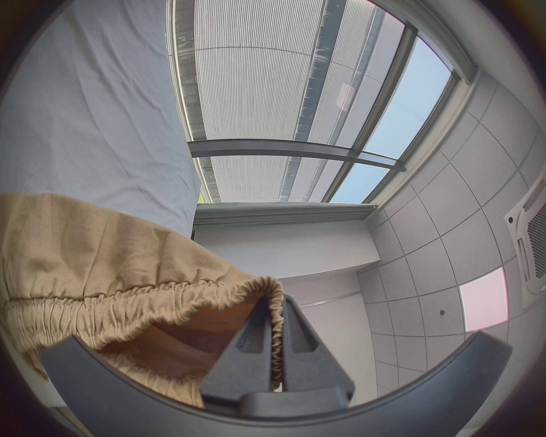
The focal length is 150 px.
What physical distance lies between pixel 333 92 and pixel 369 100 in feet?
1.282

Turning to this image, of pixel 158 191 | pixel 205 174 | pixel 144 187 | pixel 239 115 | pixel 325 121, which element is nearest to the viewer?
pixel 144 187

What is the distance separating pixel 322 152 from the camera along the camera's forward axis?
1.317m

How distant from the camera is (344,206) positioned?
81.39 inches

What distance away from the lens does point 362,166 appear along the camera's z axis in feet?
5.443

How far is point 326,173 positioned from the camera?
170.8cm

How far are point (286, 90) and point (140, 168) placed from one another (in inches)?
43.60

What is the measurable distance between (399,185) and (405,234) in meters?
0.715

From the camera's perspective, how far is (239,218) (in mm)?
1862

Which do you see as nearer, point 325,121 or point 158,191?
point 158,191

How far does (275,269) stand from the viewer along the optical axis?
1.869m

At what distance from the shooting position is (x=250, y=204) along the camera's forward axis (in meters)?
1.768

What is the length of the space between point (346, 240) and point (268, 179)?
1629 mm

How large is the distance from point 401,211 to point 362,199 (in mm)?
714

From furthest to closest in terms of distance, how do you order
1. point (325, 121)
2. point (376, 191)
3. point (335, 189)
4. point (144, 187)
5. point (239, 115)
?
point (376, 191) → point (335, 189) → point (325, 121) → point (239, 115) → point (144, 187)

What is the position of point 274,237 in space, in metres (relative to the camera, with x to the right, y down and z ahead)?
(0.030, 0.260, 2.083)

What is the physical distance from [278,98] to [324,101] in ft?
1.282

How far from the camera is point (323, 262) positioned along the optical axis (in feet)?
6.619

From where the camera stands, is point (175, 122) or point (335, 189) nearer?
point (175, 122)

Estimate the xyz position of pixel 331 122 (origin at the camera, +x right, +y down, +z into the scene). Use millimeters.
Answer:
(551, -903, 1177)

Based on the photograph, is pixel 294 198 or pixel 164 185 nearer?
pixel 164 185

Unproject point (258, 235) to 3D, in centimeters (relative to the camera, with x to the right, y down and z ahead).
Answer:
(-20.1, 23.7, 204.9)

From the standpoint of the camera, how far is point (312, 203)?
193.3 centimetres
